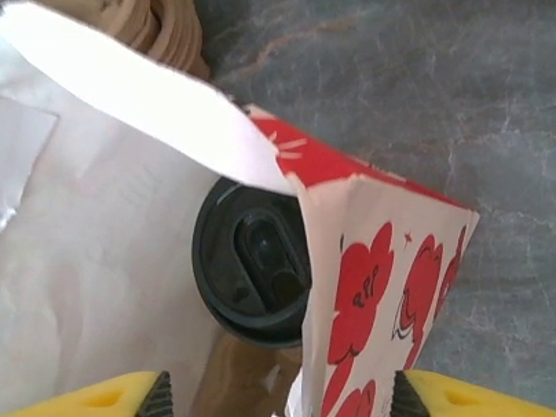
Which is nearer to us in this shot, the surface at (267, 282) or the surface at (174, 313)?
The surface at (267, 282)

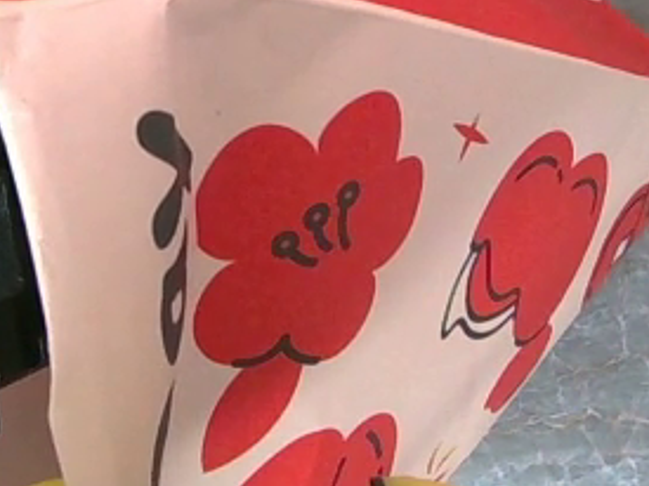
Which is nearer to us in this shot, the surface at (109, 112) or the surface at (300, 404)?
The surface at (109, 112)

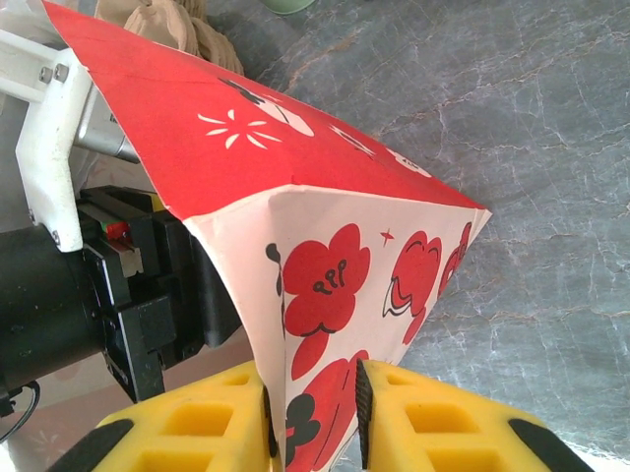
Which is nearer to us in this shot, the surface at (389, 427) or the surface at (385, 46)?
The surface at (389, 427)

